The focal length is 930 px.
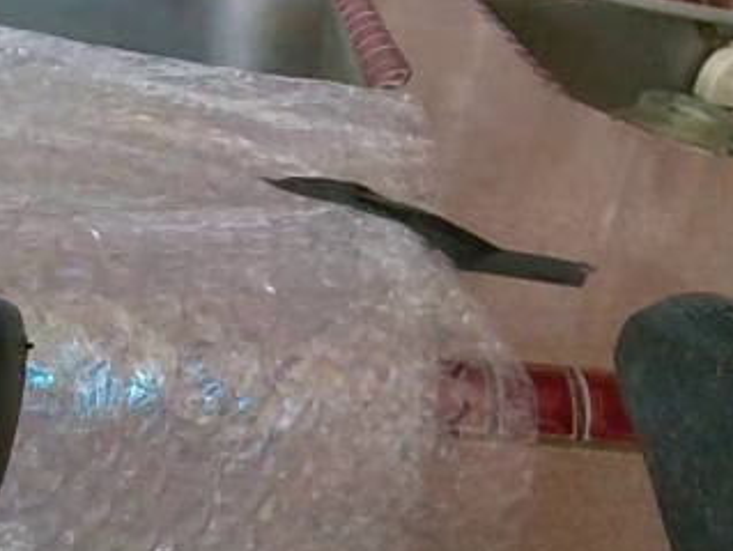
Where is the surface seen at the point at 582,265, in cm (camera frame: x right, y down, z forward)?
(6.2, -0.3, 28.1)

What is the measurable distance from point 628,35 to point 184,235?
53.9cm

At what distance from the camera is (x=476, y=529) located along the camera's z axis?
20.0 cm

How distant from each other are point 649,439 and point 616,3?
0.60 m

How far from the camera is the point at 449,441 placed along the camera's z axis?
0.20m

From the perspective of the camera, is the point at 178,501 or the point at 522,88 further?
the point at 522,88

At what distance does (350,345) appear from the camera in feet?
0.67

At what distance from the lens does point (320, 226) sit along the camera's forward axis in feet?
0.80

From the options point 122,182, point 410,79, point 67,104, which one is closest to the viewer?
point 122,182

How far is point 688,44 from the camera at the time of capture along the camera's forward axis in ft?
2.30

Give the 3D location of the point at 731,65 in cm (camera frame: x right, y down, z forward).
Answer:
(25.9, -15.1, 70.0)

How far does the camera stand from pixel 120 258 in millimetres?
209

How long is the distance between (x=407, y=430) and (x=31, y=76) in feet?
0.56

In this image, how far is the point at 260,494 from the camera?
7.48 inches

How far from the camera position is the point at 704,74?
0.71 m

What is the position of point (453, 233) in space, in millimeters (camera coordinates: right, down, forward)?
(24, -12, 273)

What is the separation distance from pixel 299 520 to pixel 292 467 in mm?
12

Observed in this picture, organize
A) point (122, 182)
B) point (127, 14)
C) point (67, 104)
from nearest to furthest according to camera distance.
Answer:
point (122, 182)
point (67, 104)
point (127, 14)

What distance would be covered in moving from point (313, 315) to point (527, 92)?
0.25 metres

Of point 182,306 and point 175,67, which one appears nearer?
point 182,306

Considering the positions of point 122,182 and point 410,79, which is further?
point 410,79

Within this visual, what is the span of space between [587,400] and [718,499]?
0.463 feet

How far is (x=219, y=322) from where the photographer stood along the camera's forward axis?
0.20 meters
